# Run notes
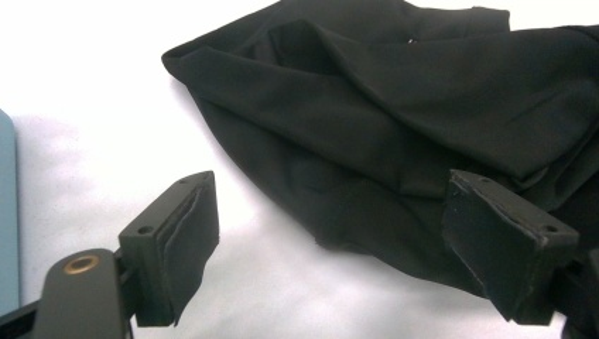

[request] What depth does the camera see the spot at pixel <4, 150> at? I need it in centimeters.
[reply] 12.1 cm
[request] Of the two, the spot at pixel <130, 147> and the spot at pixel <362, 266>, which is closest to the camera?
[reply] the spot at pixel <362, 266>
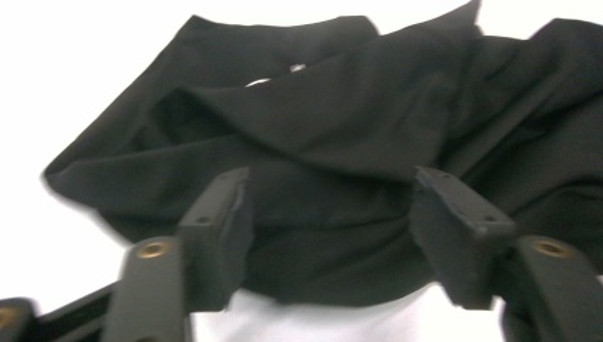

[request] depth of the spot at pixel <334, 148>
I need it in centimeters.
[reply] 15.4 cm
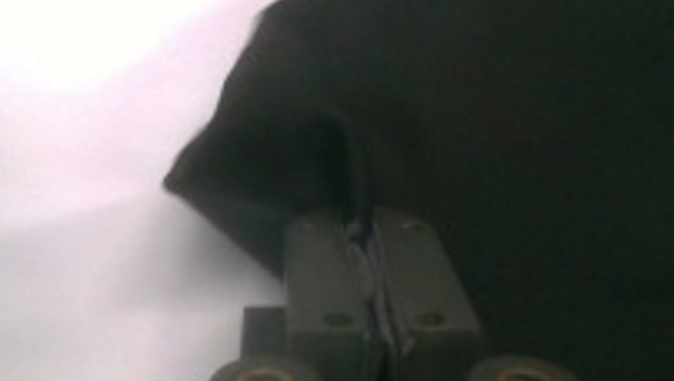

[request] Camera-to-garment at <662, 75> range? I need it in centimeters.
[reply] 15.8 cm
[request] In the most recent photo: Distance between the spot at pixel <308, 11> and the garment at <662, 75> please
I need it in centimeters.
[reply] 7.7 cm
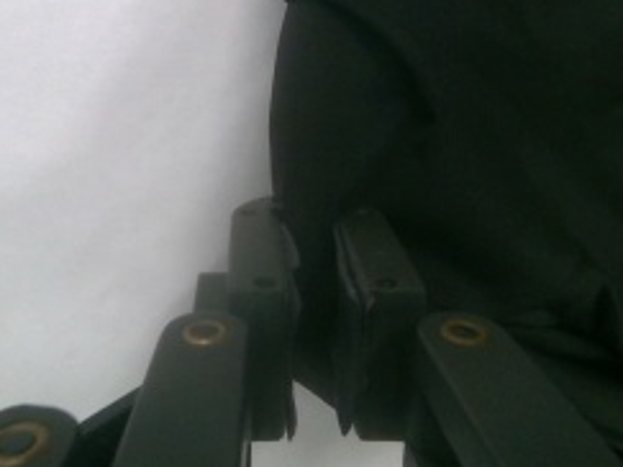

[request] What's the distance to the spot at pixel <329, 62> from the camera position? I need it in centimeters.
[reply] 14.2 cm
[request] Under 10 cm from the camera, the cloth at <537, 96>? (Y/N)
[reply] N
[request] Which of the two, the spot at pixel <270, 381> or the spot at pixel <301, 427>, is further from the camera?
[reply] the spot at pixel <301, 427>
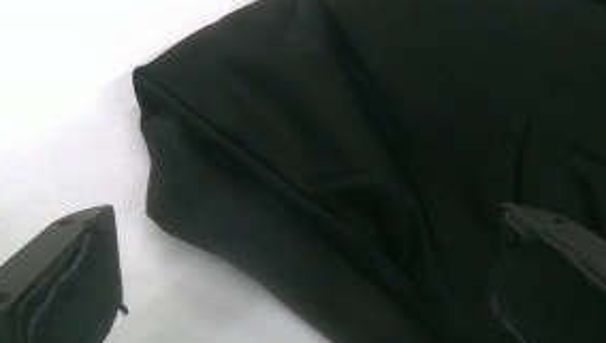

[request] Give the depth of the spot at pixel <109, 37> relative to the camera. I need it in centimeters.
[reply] 17.1 cm
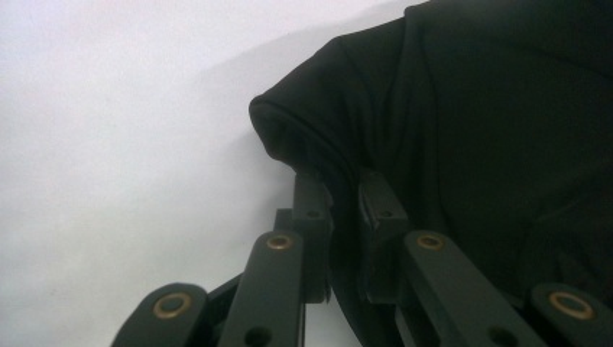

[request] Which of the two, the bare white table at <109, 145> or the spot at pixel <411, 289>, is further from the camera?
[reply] the bare white table at <109, 145>
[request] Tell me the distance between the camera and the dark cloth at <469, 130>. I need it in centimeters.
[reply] 12.2 cm
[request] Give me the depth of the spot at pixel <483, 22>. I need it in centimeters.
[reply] 12.0 cm
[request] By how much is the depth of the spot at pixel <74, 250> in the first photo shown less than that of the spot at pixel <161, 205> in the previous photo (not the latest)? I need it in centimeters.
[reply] 2.7 cm
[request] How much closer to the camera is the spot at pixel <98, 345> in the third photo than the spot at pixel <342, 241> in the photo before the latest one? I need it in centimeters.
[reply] 3.4 cm
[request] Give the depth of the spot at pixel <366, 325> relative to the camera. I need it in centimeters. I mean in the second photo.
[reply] 12.2 cm
